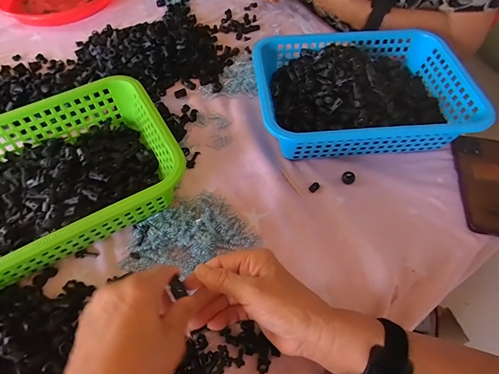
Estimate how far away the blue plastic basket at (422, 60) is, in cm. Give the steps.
Edges: (261, 114), (489, 99)
Real size ≈ 34.8 cm
Size in the image = √((489 - 261)² + (114 - 99)²) = 228 px
Focal length ≈ 310 px
Depth = focal length · real size / size in the image = 310 · 34.8 / 228 = 47.3 cm
